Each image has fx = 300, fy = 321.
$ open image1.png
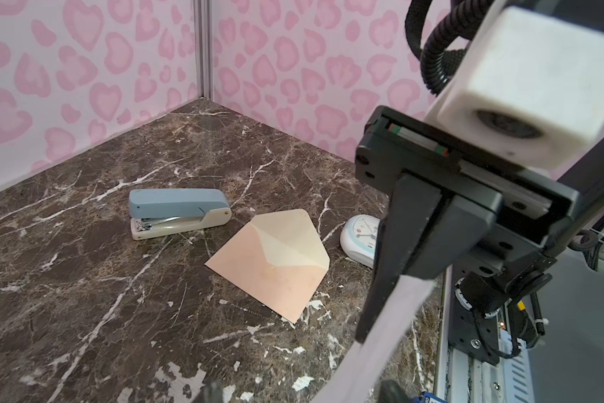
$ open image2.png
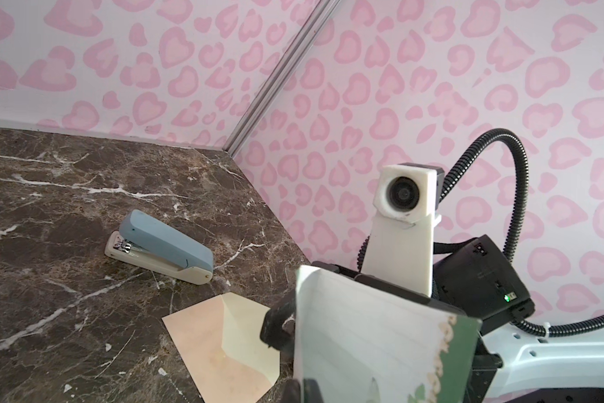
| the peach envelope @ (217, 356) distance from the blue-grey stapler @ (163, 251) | 162 millimetres |
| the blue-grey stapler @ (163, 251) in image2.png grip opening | 68 millimetres |
